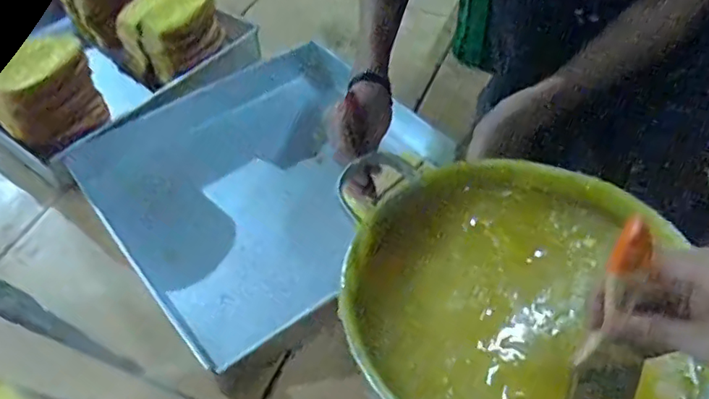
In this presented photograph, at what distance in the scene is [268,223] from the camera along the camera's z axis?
2.479 ft

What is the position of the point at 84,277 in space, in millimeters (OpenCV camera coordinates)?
(-340, 99, 710)

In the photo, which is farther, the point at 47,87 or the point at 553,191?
the point at 47,87

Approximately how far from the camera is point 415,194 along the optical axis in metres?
0.536

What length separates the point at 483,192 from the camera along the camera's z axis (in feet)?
1.811

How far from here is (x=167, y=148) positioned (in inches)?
32.85

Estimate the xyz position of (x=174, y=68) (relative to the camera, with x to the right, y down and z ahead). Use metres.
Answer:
(-0.289, -0.211, 0.907)

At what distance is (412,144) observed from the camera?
0.832 meters

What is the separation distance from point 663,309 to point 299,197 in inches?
20.47

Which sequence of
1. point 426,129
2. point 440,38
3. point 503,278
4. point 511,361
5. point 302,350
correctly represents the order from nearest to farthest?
point 511,361
point 503,278
point 302,350
point 426,129
point 440,38

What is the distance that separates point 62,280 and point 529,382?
0.574 metres

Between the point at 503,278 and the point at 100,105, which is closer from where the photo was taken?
the point at 503,278

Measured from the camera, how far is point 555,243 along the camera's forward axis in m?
0.518

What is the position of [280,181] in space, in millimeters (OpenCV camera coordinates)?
(-105, -25, 800)

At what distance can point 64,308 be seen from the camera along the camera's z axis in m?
0.686

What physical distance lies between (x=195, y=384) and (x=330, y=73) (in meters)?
0.517

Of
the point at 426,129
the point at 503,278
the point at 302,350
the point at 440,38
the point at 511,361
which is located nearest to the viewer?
the point at 511,361

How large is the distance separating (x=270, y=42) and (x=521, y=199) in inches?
35.49

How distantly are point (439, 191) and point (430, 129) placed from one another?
0.857ft

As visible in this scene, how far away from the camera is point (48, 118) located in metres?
0.817

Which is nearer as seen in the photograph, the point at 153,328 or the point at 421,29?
the point at 153,328

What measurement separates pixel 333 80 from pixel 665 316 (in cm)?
65.9

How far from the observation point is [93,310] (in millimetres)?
680
